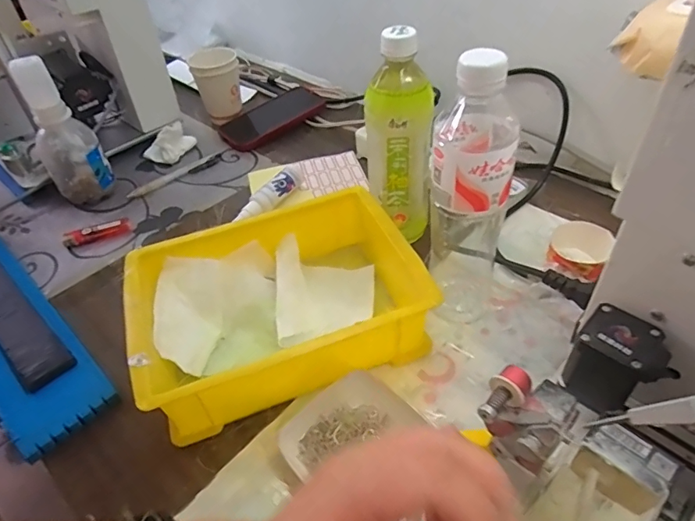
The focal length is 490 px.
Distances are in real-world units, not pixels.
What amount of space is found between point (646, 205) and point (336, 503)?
0.21m

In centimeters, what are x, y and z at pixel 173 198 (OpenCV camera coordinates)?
(-22.9, -8.2, 64.0)

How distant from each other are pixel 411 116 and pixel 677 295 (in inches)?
9.73

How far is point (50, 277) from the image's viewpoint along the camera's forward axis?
537mm

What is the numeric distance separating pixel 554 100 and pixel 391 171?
0.795ft

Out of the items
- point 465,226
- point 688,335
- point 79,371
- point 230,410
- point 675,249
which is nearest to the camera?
point 675,249

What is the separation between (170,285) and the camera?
0.45 metres

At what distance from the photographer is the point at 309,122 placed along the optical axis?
0.74 meters

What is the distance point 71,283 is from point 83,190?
0.14 m

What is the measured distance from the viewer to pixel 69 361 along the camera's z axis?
44.2 cm

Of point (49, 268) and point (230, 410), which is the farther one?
point (49, 268)

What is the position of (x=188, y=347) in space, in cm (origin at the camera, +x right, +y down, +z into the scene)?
(-13.8, 7.6, 42.2)

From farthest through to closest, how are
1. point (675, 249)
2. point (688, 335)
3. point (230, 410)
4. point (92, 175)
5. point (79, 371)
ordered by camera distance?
point (92, 175) → point (79, 371) → point (230, 410) → point (688, 335) → point (675, 249)

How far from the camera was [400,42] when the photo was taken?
15.97 inches

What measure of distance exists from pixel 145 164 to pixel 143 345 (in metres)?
0.40

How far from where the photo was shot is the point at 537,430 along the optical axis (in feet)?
0.76

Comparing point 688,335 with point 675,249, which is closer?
point 675,249

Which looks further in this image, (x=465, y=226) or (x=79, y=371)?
(x=465, y=226)

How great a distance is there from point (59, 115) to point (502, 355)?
0.55 m

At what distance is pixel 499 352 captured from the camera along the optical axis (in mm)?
431

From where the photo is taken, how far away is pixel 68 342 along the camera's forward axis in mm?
456

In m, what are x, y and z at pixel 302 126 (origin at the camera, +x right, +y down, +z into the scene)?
(-0.067, -0.201, 0.730)

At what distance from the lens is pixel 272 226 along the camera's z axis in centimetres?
48.6
